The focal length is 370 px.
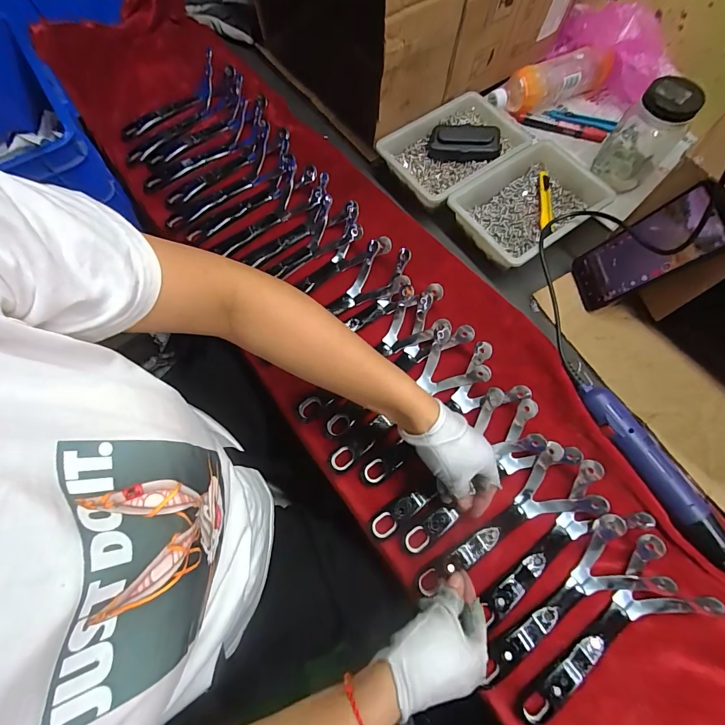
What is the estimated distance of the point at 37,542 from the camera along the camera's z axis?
0.163m

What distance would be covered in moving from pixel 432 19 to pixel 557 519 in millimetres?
628

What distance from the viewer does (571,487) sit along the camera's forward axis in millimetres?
436

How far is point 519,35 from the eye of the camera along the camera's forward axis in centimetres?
58.6

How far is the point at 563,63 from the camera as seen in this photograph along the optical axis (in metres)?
0.624

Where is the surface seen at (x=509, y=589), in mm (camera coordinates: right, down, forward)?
(157, 242, 399)

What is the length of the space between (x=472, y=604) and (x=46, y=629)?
0.337m

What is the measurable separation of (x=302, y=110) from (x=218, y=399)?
1.800ft

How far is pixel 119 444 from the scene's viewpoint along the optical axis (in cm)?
22.2

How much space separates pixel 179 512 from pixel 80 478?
0.218ft

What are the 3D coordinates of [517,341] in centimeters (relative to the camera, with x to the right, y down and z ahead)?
(20.5, -2.7, 49.5)

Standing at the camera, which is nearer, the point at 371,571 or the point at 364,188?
the point at 371,571

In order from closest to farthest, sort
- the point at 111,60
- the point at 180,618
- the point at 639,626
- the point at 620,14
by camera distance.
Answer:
1. the point at 180,618
2. the point at 639,626
3. the point at 620,14
4. the point at 111,60

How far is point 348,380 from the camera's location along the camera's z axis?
1.114 feet

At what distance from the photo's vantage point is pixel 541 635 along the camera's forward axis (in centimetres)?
38.4

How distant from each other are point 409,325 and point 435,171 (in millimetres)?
272

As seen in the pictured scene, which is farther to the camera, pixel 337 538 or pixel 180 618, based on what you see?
pixel 337 538

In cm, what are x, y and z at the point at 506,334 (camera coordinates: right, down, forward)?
(19.3, -3.8, 50.2)

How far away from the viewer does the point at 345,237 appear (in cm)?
54.3

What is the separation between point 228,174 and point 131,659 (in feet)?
2.073

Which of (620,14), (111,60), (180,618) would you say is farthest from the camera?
(111,60)

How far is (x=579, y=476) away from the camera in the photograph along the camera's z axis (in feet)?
1.432

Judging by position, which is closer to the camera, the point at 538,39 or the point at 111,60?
the point at 538,39
